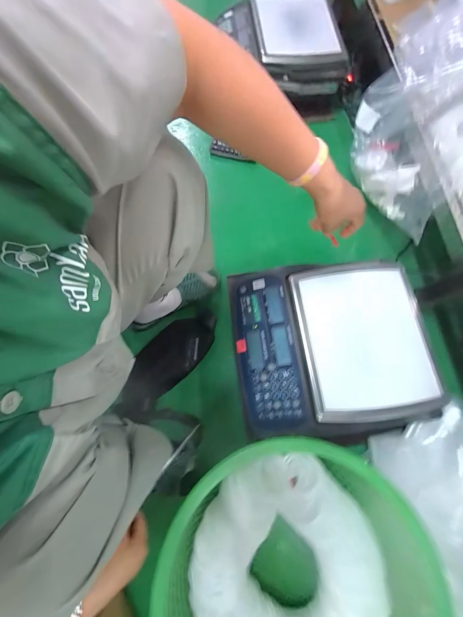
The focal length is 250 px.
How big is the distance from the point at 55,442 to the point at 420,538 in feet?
1.747

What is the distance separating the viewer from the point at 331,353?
19.07 inches

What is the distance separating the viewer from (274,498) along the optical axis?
41.9 cm

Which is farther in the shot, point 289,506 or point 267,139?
point 289,506

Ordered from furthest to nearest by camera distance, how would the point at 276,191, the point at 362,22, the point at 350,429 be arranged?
1. the point at 362,22
2. the point at 276,191
3. the point at 350,429

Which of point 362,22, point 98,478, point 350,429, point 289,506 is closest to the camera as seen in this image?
point 98,478

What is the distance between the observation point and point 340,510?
0.454 m

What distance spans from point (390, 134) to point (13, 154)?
29.48 inches

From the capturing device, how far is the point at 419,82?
496 mm

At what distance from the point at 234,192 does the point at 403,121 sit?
0.458 metres

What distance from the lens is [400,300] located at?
19.56 inches

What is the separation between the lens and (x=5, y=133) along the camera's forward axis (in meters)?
0.107

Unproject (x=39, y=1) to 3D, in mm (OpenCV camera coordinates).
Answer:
(-90, -144, 116)

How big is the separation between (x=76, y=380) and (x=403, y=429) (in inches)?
23.19

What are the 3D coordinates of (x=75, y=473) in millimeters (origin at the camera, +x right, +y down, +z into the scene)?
(-133, 141, 212)

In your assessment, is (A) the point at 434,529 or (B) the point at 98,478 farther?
(A) the point at 434,529

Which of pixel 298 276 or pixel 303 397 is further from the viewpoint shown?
pixel 298 276

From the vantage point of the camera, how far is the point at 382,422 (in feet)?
1.476

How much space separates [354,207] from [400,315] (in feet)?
0.891

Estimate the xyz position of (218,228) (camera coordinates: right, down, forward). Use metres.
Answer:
(-0.044, -0.278, 0.858)

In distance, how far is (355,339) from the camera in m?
0.492

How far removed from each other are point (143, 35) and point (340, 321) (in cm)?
48.6

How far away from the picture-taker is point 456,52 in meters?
0.462
